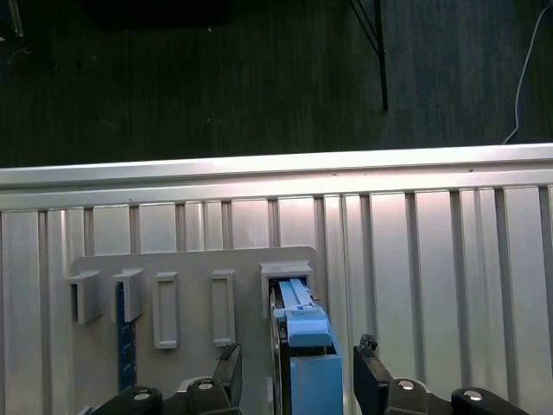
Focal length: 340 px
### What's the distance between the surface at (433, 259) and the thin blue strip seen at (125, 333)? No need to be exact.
26 centimetres.

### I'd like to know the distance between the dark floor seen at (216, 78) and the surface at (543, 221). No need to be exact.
101 centimetres.

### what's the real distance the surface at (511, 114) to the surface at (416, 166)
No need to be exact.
112 centimetres.

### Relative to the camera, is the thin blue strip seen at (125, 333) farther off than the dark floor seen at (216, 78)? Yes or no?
No.

